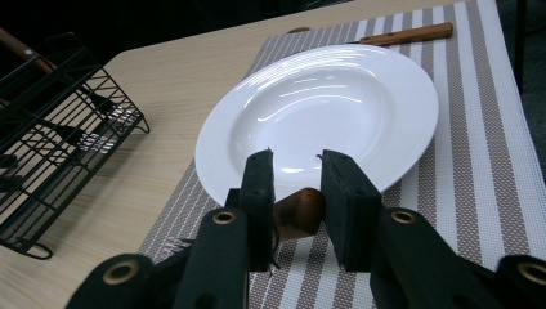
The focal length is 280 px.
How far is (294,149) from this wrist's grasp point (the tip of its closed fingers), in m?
0.156

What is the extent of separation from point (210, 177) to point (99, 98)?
243 mm

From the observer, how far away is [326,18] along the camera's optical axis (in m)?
0.441

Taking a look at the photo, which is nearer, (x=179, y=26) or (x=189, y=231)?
(x=189, y=231)

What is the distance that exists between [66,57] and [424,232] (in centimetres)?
42.6

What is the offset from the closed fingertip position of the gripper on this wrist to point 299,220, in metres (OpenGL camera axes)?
(0.000, -0.016, 0.019)

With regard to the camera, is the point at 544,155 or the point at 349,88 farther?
the point at 544,155

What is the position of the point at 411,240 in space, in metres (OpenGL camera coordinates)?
(0.030, -0.019, -0.061)

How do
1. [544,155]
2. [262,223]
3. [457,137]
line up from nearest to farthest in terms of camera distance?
[262,223]
[457,137]
[544,155]

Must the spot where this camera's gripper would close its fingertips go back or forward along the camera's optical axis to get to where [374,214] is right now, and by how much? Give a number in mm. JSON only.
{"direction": "back", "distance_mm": 38}

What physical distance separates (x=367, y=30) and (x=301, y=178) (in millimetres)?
251

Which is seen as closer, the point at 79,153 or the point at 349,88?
the point at 349,88

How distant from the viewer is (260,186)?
0.261 ft

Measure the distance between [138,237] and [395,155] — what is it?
9.64 inches

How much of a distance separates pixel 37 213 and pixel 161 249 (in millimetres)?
222

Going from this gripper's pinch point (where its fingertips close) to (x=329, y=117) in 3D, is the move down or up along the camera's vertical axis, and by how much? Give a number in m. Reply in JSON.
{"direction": "up", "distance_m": 0.043}

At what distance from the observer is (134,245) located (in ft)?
0.879

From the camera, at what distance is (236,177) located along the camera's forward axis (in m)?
0.238

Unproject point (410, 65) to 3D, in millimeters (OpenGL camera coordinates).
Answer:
(120, 78, -243)

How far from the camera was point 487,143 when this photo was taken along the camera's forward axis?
0.207 meters

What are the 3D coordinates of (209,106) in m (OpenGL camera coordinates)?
(-0.088, 0.067, -0.390)

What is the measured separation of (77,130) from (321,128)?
0.288m

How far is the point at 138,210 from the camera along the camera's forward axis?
30.0 cm

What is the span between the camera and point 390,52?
26.3 centimetres

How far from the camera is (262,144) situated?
28.7 centimetres

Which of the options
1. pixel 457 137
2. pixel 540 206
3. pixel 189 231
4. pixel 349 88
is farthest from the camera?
pixel 349 88

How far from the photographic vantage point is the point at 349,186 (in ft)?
0.257
